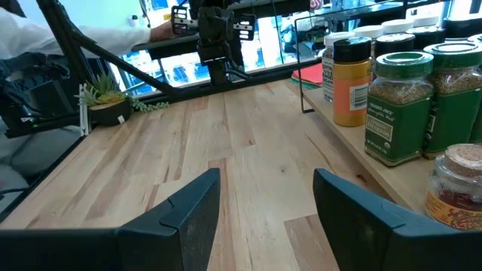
how long the small spice jar seen at (401, 92) in real life
(a) 23 cm (b) 11 cm
=> (b) 11 cm
Tell me the distance from the viewpoint to the orange jar seen at (352, 49).
(a) 29 cm (b) 63 cm
=> (a) 29 cm
For the log: distance between the small spice jar seen at (401, 92) and the orange jar seen at (352, 49)?
(a) 46 cm (b) 10 cm (c) 28 cm (d) 17 cm
=> (b) 10 cm
